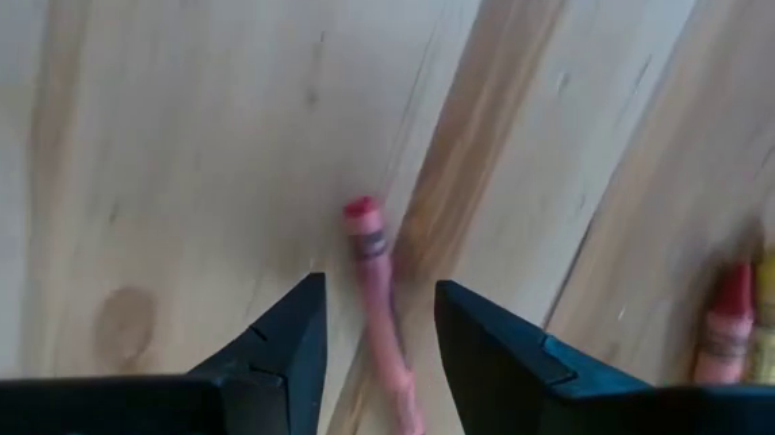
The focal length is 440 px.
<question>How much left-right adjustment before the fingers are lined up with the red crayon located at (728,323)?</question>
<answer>84 millimeters to the right.</answer>
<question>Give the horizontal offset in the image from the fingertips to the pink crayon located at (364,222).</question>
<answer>7 millimeters to the left.</answer>
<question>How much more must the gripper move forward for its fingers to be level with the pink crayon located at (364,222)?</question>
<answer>7 millimeters.</answer>
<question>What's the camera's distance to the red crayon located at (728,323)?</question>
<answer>108 millimeters.</answer>
